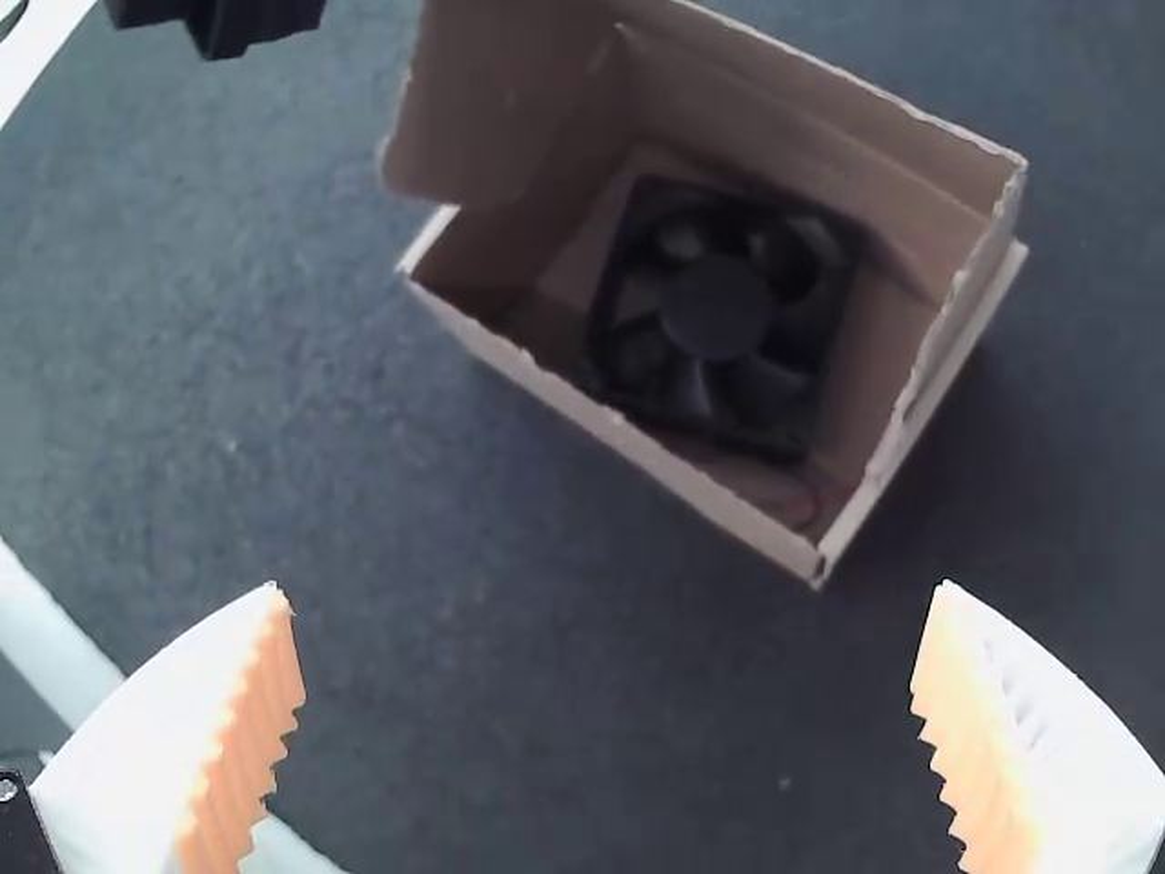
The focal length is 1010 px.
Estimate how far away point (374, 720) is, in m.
0.39
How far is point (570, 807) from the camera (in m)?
0.37
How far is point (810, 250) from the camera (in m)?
0.38
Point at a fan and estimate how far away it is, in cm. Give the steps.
Position in the image: (723, 323)
Edges: (601, 281), (830, 341)
Apparent span = √((830 - 601)² + (341 - 281)²) = 237 px
Physical span ≈ 9.1 cm
Depth = focal length × physical span / apparent span = 1010 × 9.1 / 237 = 38.8 cm
